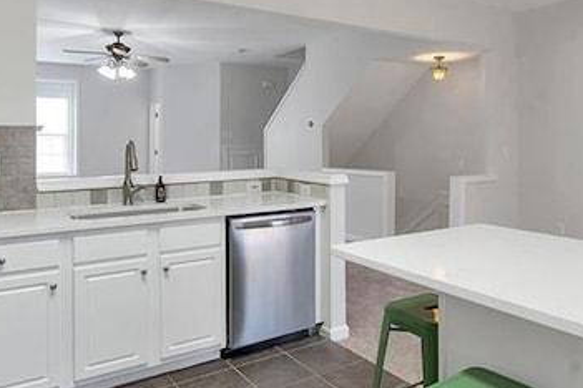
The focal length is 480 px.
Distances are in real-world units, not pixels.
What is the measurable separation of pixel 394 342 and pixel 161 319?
58.8 inches

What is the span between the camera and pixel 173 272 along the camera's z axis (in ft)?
9.02

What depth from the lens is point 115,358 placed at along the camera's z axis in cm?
262

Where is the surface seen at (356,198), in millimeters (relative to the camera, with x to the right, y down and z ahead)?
(805, 25, 6007)

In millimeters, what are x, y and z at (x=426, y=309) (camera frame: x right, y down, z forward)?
(559, 466, 2069)

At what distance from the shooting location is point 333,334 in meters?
3.31

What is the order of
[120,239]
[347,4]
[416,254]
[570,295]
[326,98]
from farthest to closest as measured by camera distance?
[326,98]
[347,4]
[120,239]
[416,254]
[570,295]

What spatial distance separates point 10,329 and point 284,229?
1525 mm

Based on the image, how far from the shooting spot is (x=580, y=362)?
1.40m

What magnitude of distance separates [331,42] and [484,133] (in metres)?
2.01

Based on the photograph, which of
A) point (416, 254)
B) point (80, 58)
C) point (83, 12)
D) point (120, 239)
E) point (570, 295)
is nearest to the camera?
point (570, 295)

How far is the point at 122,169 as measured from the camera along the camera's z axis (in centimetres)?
841

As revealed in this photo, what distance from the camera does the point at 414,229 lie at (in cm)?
687

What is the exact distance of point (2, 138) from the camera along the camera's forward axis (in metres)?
2.54

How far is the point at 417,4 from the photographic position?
3.98 meters

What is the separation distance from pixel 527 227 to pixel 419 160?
1.94 meters

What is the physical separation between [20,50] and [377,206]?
4.16 meters

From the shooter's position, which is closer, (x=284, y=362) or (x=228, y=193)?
(x=284, y=362)

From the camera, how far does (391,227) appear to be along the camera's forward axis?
224 inches

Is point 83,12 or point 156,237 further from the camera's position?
point 83,12

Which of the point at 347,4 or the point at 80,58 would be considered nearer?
the point at 347,4

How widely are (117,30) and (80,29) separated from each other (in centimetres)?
39

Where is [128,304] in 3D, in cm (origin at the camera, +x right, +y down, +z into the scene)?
(-85, 56, 262)
